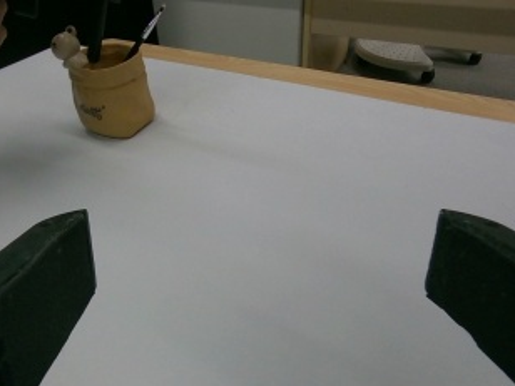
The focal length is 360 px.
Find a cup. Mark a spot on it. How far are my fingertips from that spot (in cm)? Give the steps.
Where the fingertips would meet: pixel (255, 221), depth ~ 11.2 cm
Cup: pixel (112, 99), depth ~ 35.5 cm
Ahead = object depth - fingertip depth = 35.5 - 11.2 = 24.3 cm
Right of the fingertips ~ -12.0 cm
Down from the fingertips ~ -10.5 cm
Distance = sqrt(ahead**2 + right**2 + down**2) = sqrt(24.3**2 + (-12.0)**2 + (-10.5)**2) = 29.1 cm
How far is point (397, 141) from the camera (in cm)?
34.5
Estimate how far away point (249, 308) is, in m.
0.23
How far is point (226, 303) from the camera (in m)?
0.23
